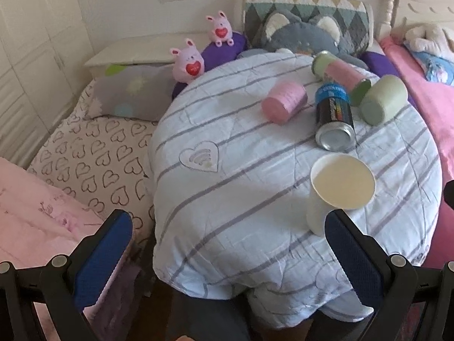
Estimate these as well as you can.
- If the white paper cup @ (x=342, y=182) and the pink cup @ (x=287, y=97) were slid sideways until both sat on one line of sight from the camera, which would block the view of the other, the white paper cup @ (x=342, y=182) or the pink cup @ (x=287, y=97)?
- The white paper cup
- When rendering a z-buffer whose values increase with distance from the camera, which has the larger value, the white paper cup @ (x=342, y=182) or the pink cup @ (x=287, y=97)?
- The pink cup
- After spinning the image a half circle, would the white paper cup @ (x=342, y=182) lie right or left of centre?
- Left
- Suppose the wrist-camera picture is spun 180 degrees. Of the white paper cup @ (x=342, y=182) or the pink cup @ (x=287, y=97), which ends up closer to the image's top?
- The white paper cup
